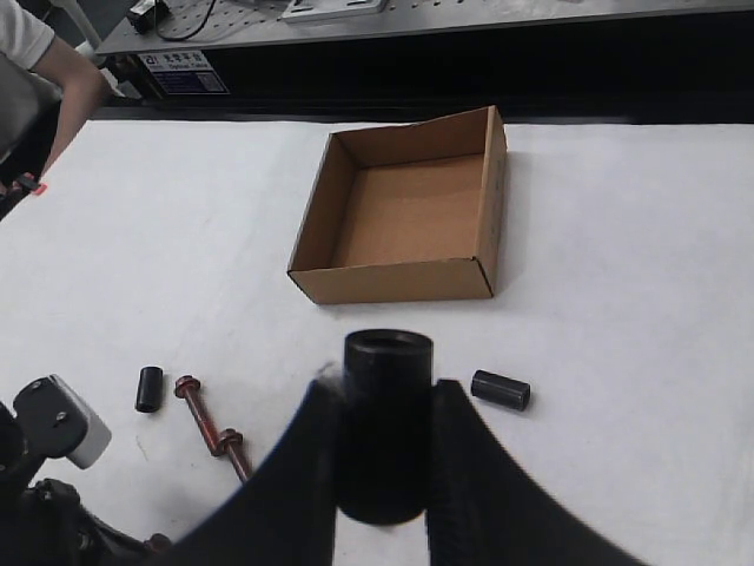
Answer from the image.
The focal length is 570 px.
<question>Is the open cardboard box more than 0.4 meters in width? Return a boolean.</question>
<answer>False</answer>
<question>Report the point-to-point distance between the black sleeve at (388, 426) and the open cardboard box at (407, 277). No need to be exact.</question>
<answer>About 0.30 meters</answer>
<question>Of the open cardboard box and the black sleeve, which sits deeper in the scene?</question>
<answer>The open cardboard box</answer>
